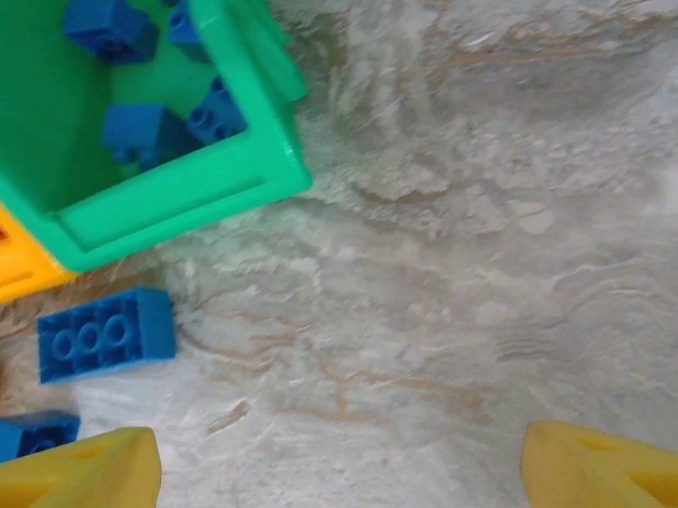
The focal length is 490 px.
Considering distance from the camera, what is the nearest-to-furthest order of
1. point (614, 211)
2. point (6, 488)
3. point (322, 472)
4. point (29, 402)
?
1. point (6, 488)
2. point (614, 211)
3. point (322, 472)
4. point (29, 402)

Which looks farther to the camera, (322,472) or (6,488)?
(322,472)

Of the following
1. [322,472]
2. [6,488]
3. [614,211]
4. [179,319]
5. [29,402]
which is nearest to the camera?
[6,488]

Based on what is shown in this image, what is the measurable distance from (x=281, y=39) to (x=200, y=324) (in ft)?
0.44

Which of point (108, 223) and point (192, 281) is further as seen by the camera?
point (192, 281)

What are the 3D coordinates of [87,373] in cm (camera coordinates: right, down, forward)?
(-11.3, 5.3, 21.3)

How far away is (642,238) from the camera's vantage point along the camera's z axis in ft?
0.53

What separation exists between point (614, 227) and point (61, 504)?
0.17 m

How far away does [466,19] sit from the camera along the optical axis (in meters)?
0.20

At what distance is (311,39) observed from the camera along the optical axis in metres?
0.23

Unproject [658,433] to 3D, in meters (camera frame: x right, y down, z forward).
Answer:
(0.101, 0.057, 0.152)

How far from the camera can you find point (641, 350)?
6.19 inches

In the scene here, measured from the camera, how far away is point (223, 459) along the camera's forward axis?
0.20m

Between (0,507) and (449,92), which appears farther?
(449,92)

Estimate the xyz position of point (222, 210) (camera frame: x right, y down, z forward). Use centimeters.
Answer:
(-4.6, -1.7, 18.9)

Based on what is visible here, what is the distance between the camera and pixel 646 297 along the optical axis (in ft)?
0.52

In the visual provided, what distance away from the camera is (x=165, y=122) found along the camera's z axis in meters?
0.21

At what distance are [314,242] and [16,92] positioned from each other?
5.57 inches

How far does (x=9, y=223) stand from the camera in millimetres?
199

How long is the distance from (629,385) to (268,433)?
136 mm

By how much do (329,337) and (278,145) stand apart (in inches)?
3.12

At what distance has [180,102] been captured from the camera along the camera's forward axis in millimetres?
245

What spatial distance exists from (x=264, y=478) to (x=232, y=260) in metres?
0.10
